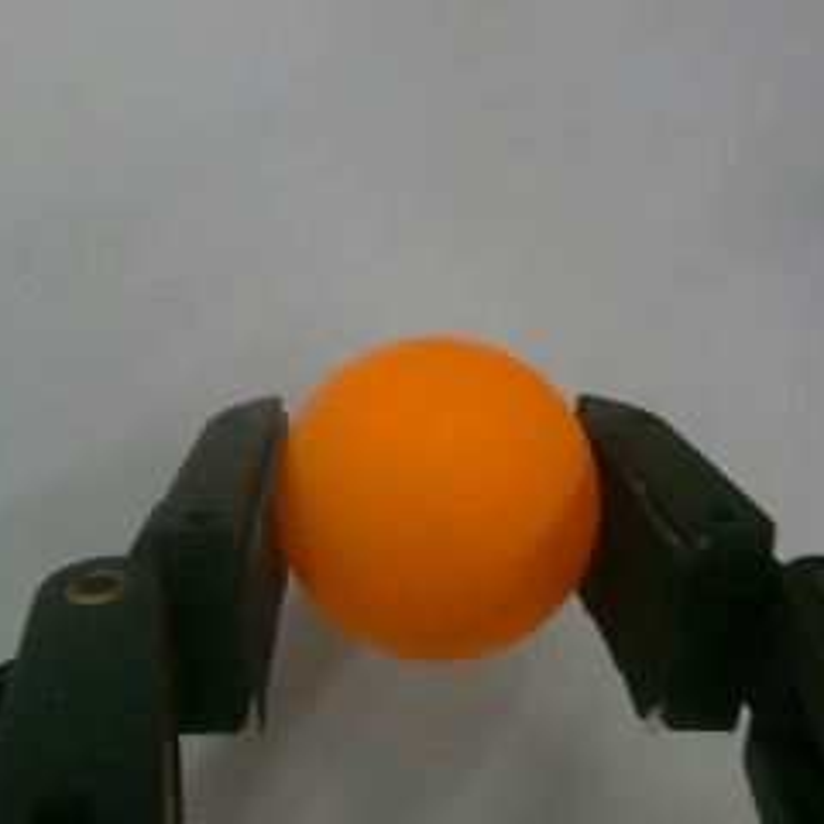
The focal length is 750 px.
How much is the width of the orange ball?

about 32mm

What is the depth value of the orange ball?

about 67mm

